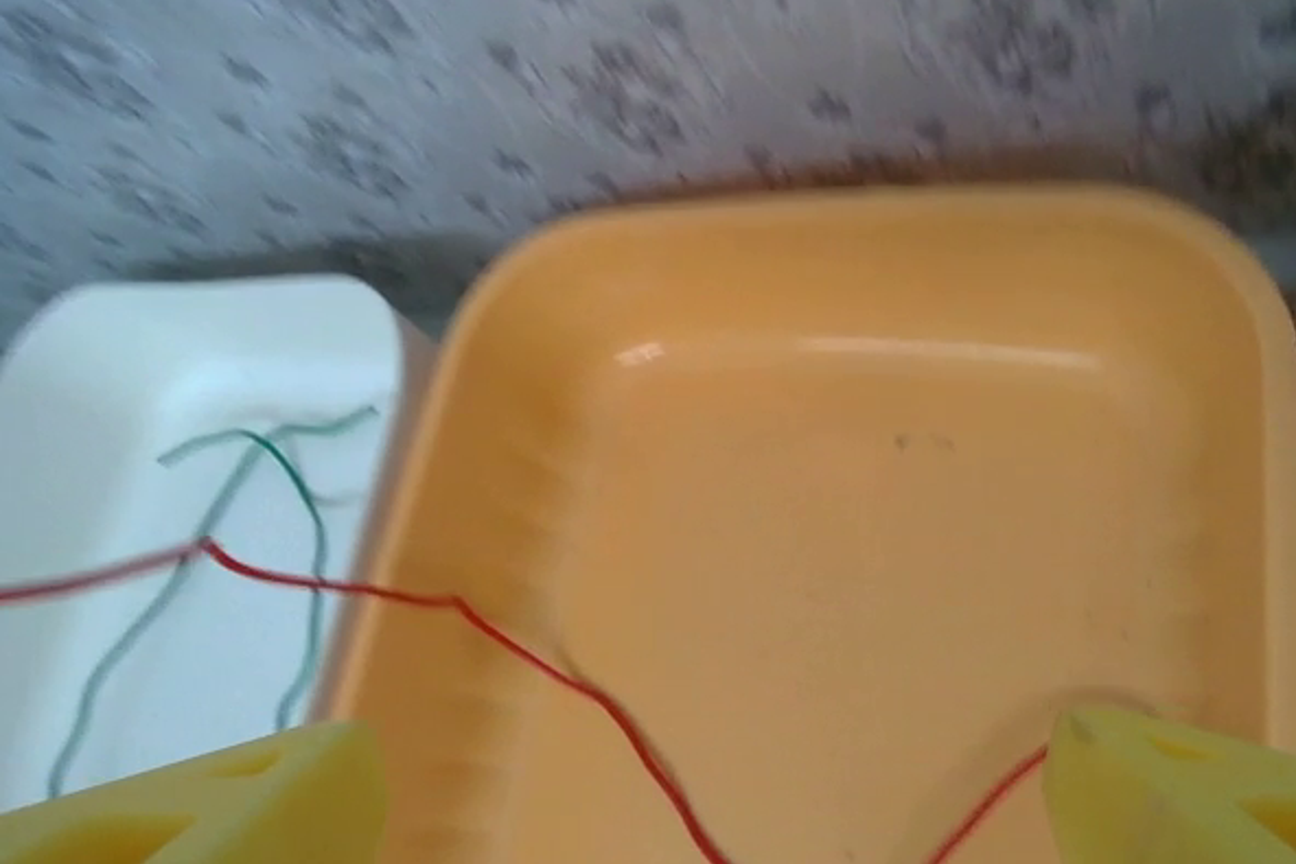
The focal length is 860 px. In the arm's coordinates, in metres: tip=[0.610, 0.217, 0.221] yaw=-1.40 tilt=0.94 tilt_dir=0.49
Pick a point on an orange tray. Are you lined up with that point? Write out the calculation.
Orange tray: pixel (868, 480)
Where the gripper would land if it went straight down: (963, 796)
Gap right in the image ≈ -0.017 m
Gap up in the image ≈ 0.099 m
Image right, in the arm's axes = (cos(yaw), sin(yaw)) = (cos(-1.40), sin(-1.40)) = (0.170, -0.985)
Image up, in the arm's axes = (-sin(yaw), cos(yaw)) = (0.985, 0.170)
Move = gap right × image right + gap up × image up = -0.017 × (0.170, -0.985) + 0.099 × (0.985, 0.170) = (0.095, 0.034) m
Target = tip + move = (0.610, 0.217) + (0.095, 0.034) = (0.705, 0.251) m
Length of the move = √(0.095² + 0.034²) = 0.101 m
Lined up (within 0.02 m)? 0.101 ≥ 0.02, so no
